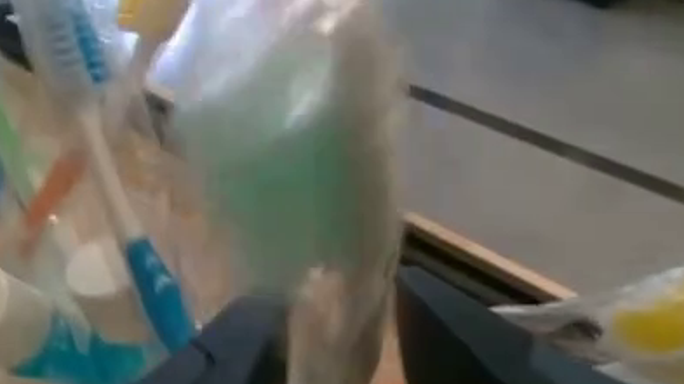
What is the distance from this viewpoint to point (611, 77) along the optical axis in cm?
197.6

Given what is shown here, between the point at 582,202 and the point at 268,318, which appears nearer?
the point at 268,318

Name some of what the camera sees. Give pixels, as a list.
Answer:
- clear wrapper (303,176)

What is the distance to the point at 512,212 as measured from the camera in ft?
4.895

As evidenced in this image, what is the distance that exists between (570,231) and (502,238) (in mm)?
174

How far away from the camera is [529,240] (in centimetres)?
142.4

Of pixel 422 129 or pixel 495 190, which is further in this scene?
pixel 422 129

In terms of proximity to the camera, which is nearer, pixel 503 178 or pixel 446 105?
pixel 503 178

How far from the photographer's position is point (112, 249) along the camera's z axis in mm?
140

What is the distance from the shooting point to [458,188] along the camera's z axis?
155.3 centimetres

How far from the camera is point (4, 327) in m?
0.130

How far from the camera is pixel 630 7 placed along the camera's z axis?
2374 millimetres

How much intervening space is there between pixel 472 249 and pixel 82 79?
181 millimetres

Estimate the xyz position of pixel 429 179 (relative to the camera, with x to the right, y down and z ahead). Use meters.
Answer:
(0.237, -0.034, 1.580)

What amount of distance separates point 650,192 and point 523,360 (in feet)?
5.545

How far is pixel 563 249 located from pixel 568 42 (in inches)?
41.72

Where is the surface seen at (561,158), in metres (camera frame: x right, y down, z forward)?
(0.621, -0.095, 1.652)

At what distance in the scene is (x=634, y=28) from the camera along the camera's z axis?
7.338ft
